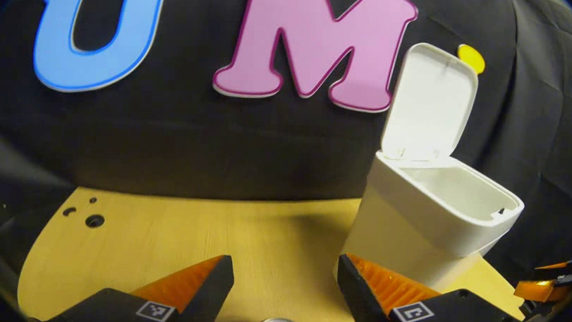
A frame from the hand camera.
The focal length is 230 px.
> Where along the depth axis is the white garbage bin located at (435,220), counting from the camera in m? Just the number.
0.173
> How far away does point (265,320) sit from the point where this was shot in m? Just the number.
0.195
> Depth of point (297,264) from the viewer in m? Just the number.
0.409
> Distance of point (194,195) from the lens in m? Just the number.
0.496
